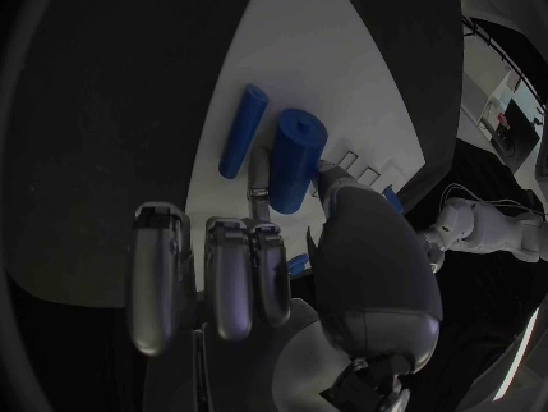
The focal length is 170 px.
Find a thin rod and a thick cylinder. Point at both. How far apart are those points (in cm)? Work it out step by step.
Thin rod: pixel (243, 129), depth ~ 8.9 cm
Thick cylinder: pixel (294, 159), depth ~ 9.8 cm
Offset in the image plane ~ 3.1 cm
Depth offset = 9.8 - 8.9 = 0.9 cm
Straight-line distance = sqrt(offset in the image plane**2 + depth offset**2) = sqrt(3.1**2 + 0.9**2) = 3.2 cm
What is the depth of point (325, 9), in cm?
7.1
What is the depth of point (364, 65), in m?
0.104
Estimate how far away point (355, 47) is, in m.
0.092
